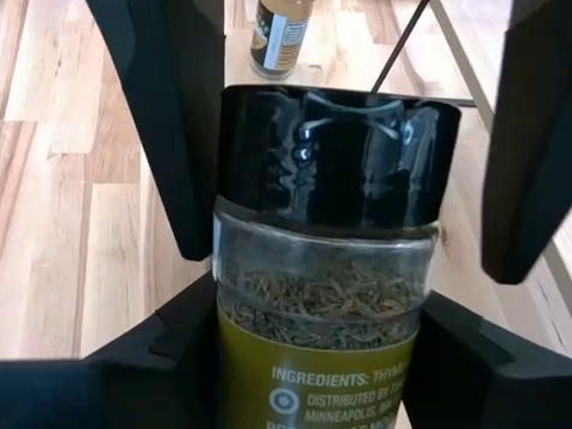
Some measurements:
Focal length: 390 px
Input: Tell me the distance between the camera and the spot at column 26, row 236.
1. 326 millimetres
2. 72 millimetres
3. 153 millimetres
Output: 1.
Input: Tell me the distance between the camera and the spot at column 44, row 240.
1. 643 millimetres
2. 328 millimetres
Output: 2.
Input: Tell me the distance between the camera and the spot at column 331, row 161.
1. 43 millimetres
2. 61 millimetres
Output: 2.
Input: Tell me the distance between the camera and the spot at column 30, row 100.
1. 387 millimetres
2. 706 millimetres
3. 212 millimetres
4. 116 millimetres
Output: 1.
